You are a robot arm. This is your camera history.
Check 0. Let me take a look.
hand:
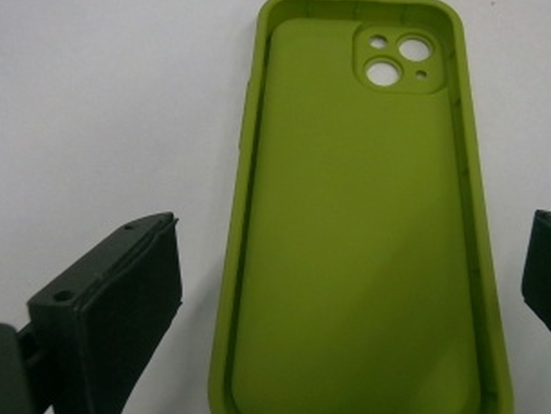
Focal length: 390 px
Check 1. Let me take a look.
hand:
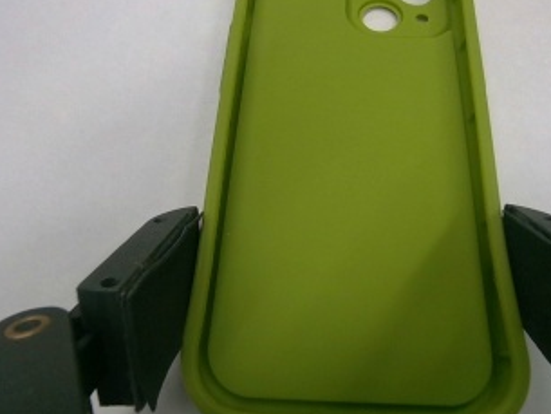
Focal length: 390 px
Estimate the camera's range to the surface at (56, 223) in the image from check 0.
approx. 5.2 in
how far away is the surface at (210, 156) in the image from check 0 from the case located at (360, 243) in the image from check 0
approx. 2.3 in
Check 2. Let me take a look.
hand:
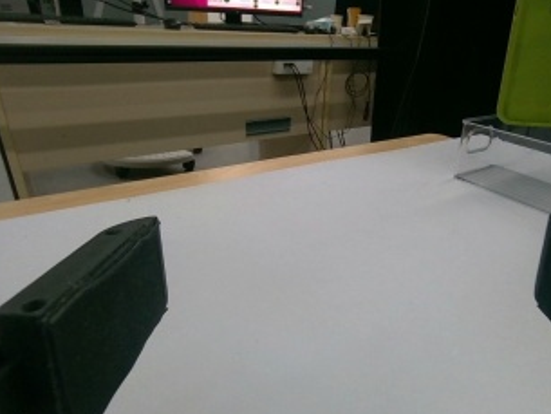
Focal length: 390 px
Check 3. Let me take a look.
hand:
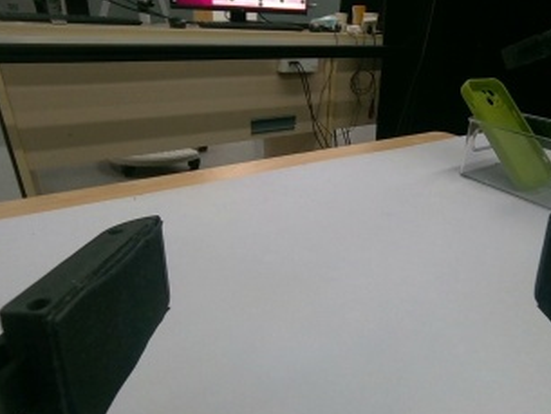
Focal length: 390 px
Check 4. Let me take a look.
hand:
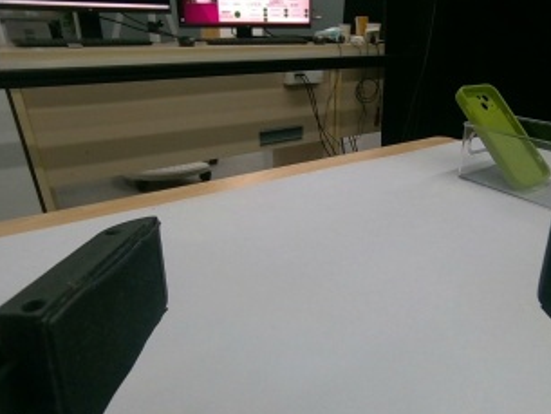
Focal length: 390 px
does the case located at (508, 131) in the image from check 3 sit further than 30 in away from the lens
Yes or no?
no
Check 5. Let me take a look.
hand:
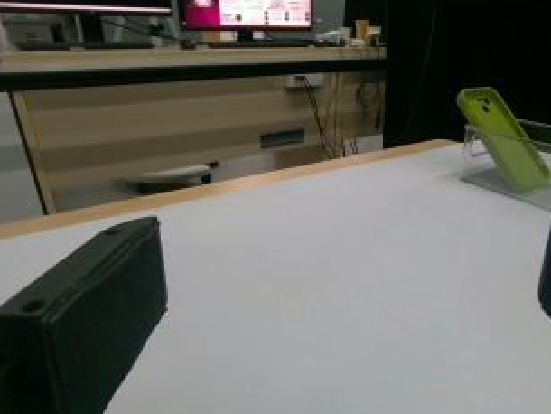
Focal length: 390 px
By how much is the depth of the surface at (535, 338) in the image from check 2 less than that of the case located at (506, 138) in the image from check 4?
8.2 in
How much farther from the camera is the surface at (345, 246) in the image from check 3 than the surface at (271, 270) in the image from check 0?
8.2 in
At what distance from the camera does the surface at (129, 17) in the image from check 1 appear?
approx. 5.6 in
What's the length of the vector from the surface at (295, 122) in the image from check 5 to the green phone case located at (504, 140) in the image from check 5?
approx. 51.1 in
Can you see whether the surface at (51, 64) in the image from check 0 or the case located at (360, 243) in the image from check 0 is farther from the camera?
the surface at (51, 64) in the image from check 0
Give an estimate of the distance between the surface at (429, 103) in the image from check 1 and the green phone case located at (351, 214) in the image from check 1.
approx. 1.5 in
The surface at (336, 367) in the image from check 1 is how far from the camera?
approx. 3.2 in
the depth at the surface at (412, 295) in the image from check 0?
approx. 4.5 in
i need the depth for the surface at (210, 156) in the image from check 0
approx. 5.4 in
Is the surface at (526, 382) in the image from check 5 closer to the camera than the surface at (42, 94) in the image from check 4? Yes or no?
yes
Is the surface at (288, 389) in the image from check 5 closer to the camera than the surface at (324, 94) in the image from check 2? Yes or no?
yes
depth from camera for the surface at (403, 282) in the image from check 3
approx. 11.1 in
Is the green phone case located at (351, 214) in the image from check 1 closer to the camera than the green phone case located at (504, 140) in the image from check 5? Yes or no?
yes
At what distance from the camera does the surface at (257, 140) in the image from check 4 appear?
approx. 64.9 in
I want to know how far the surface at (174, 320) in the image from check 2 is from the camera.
approx. 9.8 in
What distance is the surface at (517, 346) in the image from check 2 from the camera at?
approx. 8.8 in
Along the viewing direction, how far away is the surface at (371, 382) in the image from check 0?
approx. 4.1 in
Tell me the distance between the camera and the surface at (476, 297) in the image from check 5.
approx. 11.0 in
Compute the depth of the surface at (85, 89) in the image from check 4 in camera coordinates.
approx. 51.1 in
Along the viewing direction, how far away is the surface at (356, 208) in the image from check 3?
approx. 15.5 in
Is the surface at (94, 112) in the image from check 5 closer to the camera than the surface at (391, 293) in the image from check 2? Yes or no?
no
